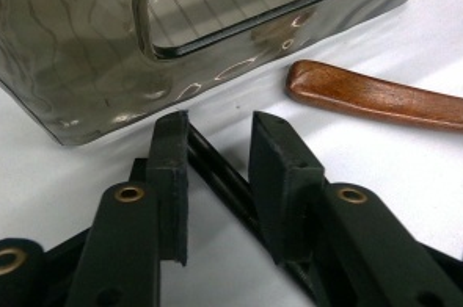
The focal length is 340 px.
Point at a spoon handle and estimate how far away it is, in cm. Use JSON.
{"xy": [408, 105], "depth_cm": 11.7}
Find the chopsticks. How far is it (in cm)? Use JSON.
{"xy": [214, 166], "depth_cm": 10.6}
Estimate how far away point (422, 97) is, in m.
0.117
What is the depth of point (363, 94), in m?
0.118
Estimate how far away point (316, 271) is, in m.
0.070
